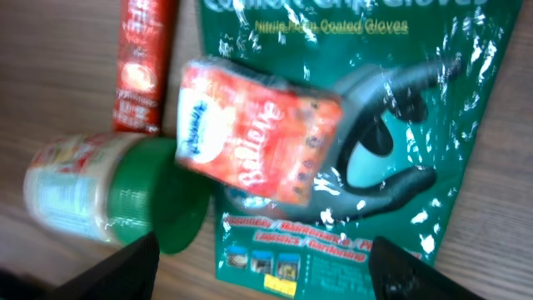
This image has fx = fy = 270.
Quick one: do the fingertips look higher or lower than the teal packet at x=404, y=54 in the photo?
The fingertips are lower in the photo.

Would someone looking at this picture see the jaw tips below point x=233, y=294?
No.

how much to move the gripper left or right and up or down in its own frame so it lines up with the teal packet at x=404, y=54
Shift 5.9 cm right and 6.0 cm up.

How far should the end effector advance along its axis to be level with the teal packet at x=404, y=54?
Approximately 4.8 cm.

